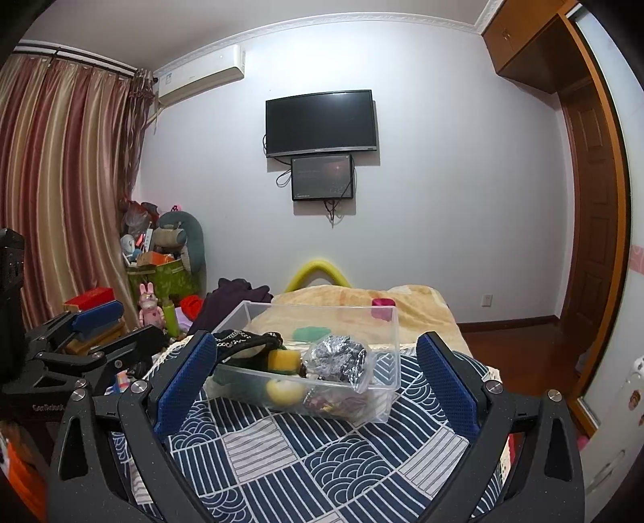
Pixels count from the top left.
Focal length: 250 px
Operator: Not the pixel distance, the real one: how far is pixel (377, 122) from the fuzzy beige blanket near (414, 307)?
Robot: Around 1.23 meters.
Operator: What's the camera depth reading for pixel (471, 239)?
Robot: Around 1.44 meters.
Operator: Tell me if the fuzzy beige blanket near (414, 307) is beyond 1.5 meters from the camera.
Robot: No.
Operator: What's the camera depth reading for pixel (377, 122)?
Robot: Around 1.38 meters.
